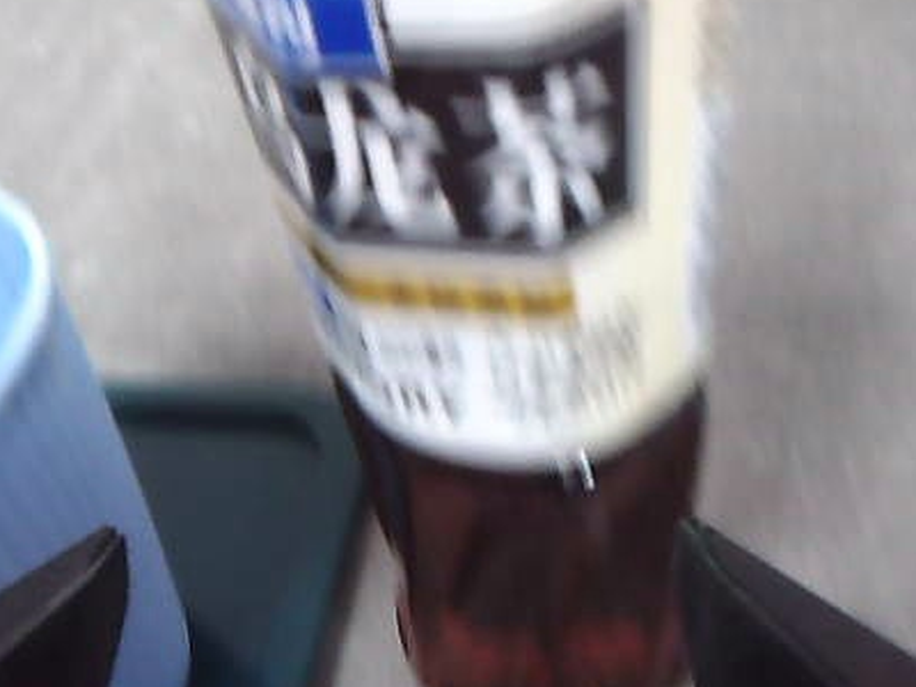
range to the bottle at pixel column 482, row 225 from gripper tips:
45 millimetres
